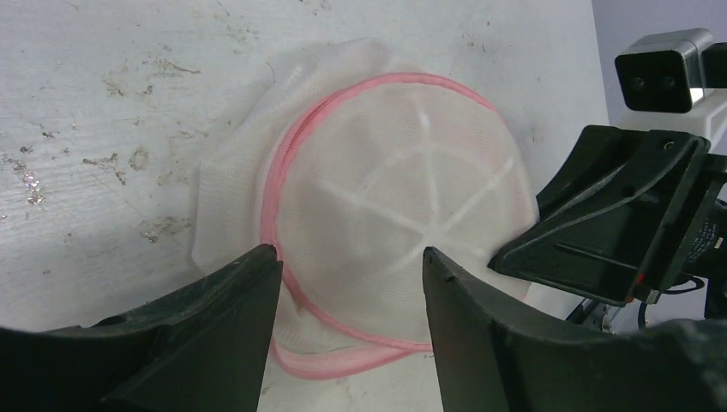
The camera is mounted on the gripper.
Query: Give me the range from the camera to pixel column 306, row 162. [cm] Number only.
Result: 17.9
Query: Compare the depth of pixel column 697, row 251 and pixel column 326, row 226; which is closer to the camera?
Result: pixel column 326, row 226
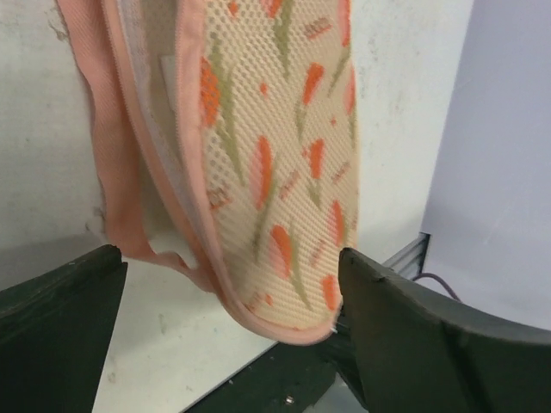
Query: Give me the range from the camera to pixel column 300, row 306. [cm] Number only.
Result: 18.3
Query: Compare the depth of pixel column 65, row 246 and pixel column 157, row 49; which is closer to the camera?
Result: pixel column 157, row 49
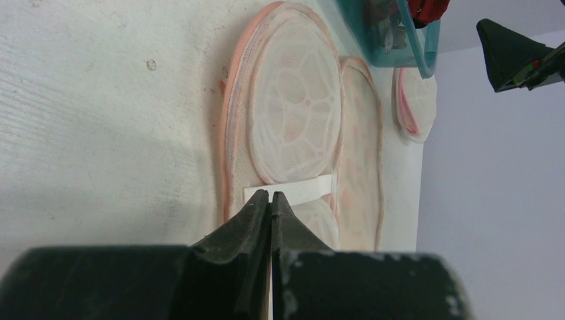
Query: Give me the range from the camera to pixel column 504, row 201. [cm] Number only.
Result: 67.6
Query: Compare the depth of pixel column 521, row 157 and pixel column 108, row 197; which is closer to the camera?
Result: pixel column 108, row 197
